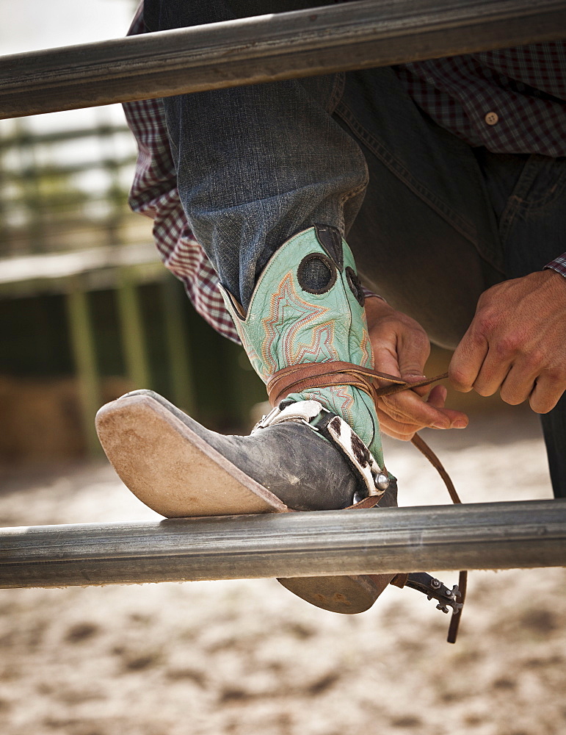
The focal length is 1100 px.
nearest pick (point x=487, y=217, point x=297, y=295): Point x=297, y=295
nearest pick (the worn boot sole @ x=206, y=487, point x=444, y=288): The worn boot sole @ x=206, y=487
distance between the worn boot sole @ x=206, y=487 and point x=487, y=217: 62.4 cm
